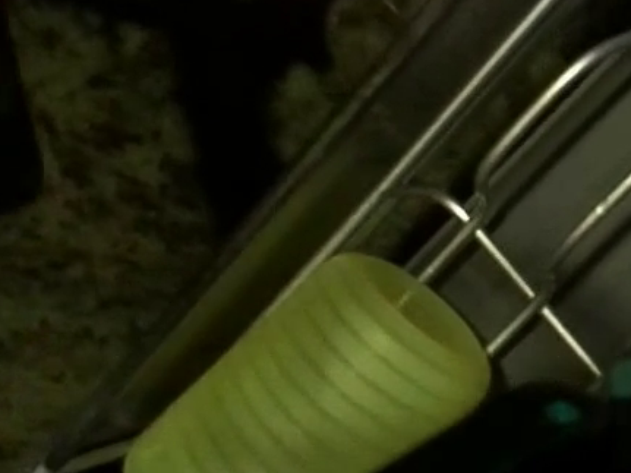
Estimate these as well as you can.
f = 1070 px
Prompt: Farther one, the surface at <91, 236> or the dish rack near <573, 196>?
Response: the surface at <91, 236>

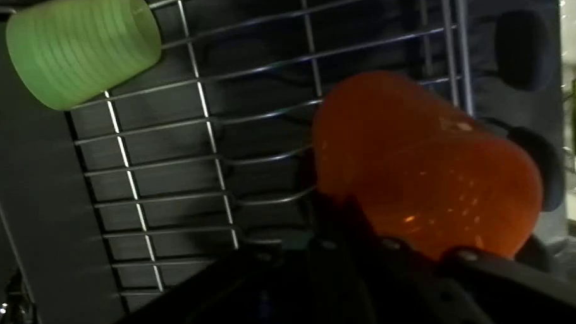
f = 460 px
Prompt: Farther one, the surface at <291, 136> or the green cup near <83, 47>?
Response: the surface at <291, 136>

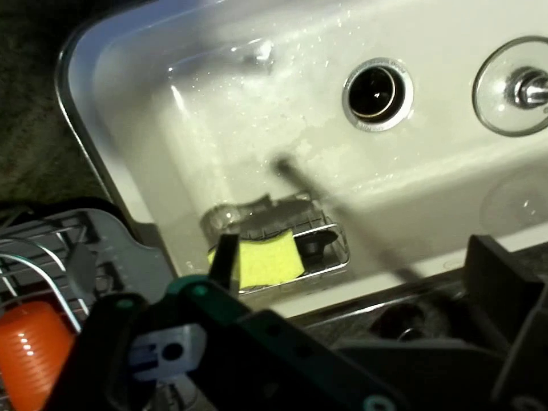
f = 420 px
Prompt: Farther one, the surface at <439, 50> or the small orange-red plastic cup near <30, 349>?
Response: the surface at <439, 50>

